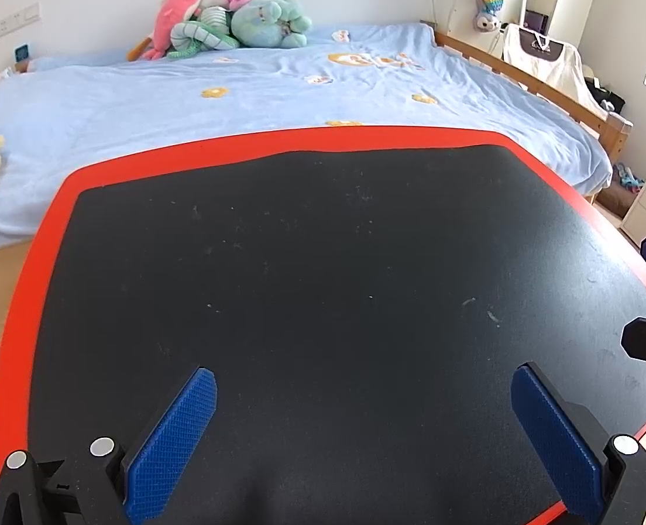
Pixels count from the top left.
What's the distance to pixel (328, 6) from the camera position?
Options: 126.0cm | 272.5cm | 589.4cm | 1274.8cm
126.0cm
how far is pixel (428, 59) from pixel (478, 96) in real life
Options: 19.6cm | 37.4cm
37.4cm
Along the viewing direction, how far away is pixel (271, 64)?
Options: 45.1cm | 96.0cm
96.0cm
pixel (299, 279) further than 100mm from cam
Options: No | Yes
Yes
